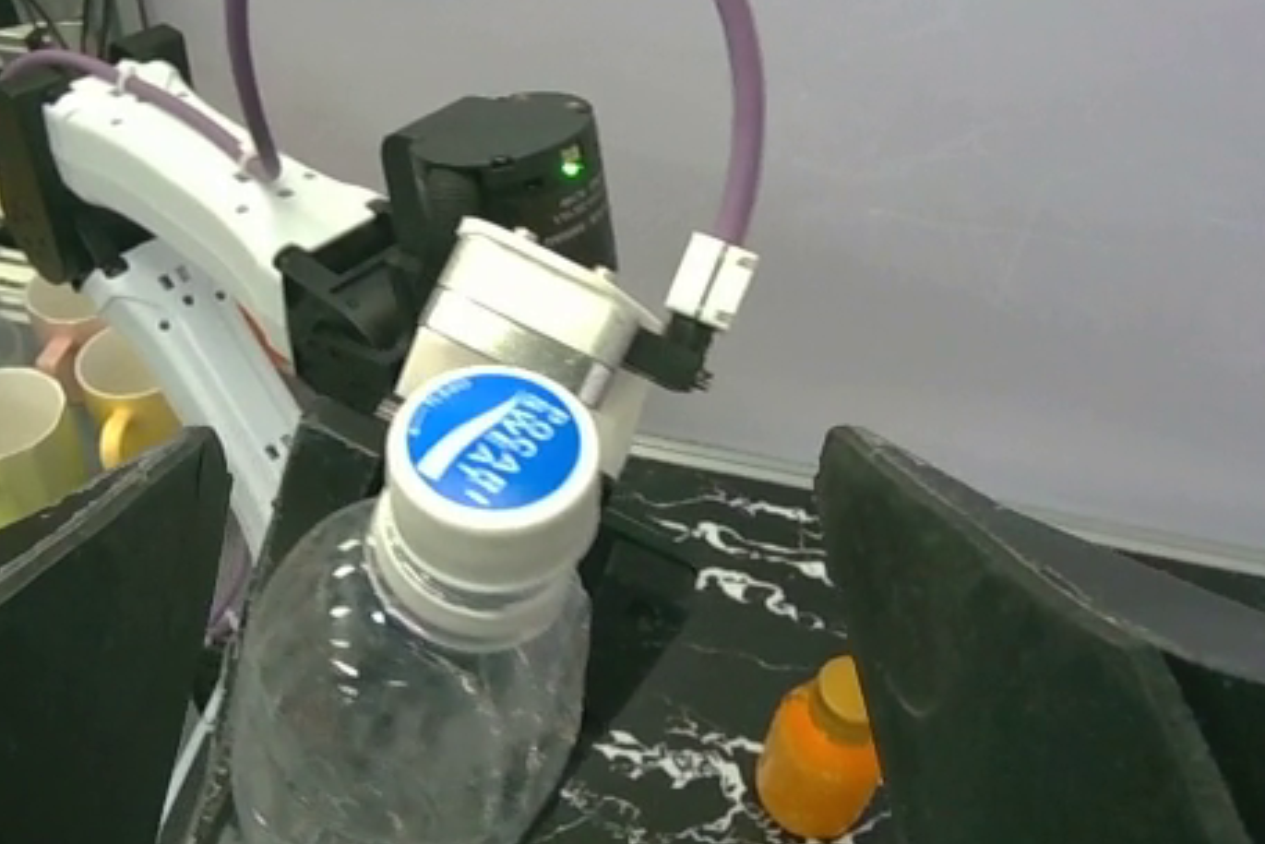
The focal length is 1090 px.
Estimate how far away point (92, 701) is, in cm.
10.3
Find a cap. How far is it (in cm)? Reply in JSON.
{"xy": [488, 518], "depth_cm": 14.1}
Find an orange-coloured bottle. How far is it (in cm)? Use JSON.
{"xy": [820, 776], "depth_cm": 57.9}
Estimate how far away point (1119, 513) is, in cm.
85.2
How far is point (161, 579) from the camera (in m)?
0.122
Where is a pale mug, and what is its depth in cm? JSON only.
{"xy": [1, 430], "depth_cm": 70.1}
